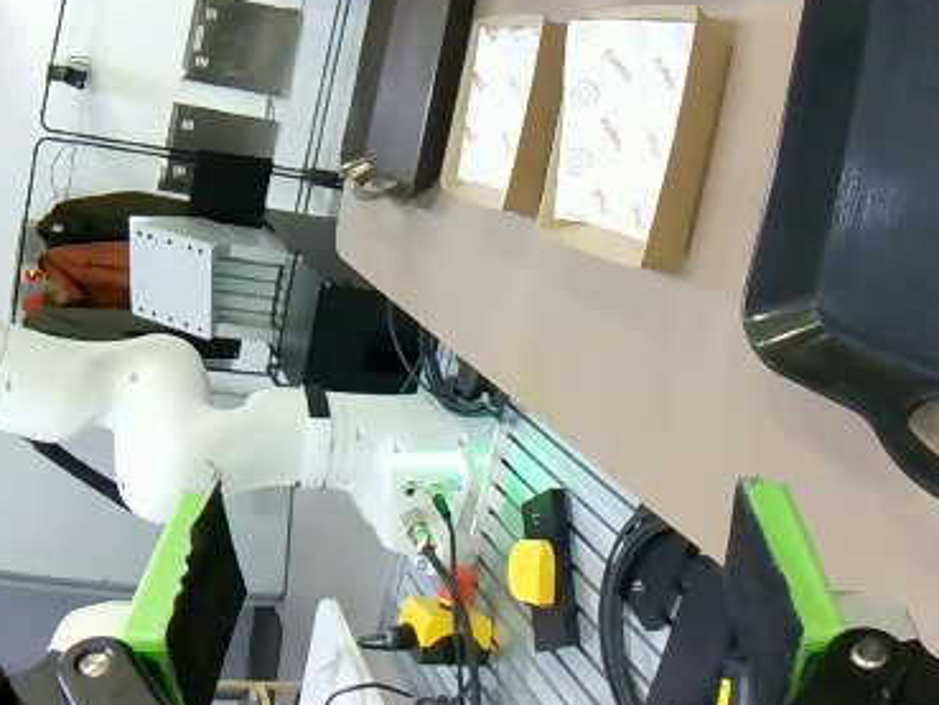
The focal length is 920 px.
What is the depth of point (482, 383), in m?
1.010
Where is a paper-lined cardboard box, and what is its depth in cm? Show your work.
Pixel: (528, 69)
Edges: (487, 208), (526, 16)
Size in the image = sqrt((526 - 487)^2 + (208 - 16)^2) = 196 px
True size ≈ 15.0 cm
Distance = focal length * true size / size in the image = 920 * 15.0 / 196 = 70.4 cm
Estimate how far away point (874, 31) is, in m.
0.377
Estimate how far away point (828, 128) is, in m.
0.389
